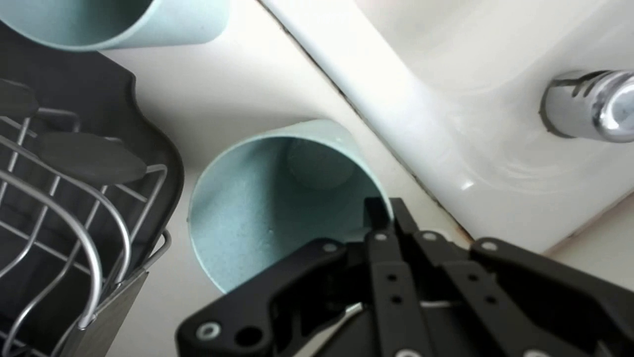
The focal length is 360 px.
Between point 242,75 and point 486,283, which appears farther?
point 242,75

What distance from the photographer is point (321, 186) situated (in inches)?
11.20

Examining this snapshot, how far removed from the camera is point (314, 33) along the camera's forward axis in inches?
10.07

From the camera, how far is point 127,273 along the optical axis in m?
0.257

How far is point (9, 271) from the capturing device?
0.880 ft

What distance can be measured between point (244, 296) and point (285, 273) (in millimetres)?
14

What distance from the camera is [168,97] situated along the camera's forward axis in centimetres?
27.3

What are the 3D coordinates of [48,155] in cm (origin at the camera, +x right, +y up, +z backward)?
(-11.3, 1.0, -15.1)

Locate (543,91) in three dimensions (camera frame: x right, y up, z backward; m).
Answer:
(0.160, 0.064, -0.260)

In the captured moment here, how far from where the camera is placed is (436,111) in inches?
10.54

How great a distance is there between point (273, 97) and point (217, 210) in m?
0.128

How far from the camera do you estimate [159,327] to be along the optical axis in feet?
1.090

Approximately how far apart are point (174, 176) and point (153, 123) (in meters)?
0.050

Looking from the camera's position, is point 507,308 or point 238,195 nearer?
point 507,308

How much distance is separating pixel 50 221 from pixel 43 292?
0.052 metres

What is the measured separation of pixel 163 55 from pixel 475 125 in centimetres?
23.4

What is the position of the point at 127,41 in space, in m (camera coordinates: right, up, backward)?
(-0.079, 0.057, -0.149)

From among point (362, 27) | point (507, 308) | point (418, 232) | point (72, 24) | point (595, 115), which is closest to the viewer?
point (507, 308)

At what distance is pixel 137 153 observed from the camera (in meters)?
0.255

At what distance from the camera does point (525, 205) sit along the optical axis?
27.7cm

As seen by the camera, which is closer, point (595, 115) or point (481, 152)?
point (595, 115)

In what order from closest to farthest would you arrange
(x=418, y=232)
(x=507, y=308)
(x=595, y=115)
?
(x=507, y=308), (x=418, y=232), (x=595, y=115)

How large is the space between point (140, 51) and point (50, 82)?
64 mm
